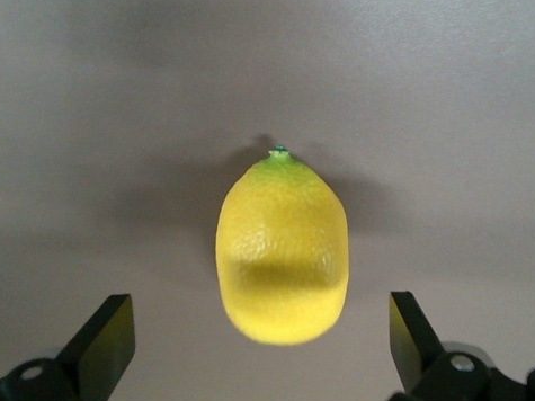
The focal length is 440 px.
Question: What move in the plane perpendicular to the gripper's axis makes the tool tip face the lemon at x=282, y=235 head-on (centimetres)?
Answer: I'd say 1 cm right and 2 cm up.

